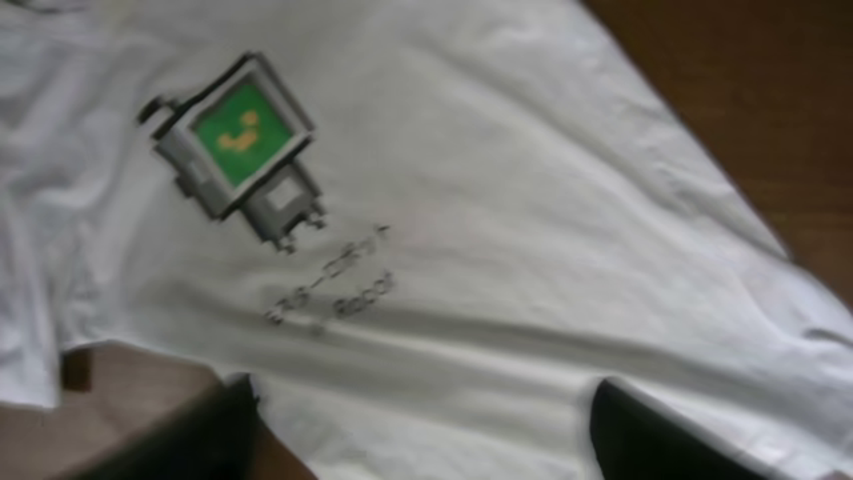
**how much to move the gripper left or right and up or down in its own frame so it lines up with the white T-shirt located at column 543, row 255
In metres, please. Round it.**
Move the gripper 0.08 m right and 0.06 m down.

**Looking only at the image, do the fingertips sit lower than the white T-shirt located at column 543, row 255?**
Yes.

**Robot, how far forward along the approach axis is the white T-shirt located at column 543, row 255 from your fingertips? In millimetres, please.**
It's 187 mm.

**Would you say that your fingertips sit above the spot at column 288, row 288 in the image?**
No.

